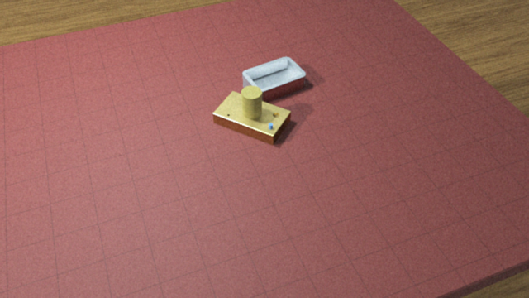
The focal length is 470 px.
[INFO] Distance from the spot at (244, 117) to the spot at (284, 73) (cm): 13.8 cm
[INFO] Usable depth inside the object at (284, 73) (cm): 1.9 cm
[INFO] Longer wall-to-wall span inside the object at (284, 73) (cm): 7.7 cm
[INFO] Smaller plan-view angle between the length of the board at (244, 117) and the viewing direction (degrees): 62 degrees
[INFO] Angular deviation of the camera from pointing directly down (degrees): 43 degrees
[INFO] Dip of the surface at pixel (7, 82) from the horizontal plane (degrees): 0 degrees
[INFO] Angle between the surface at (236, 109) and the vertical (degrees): 90 degrees
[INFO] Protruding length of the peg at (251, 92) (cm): 3.8 cm
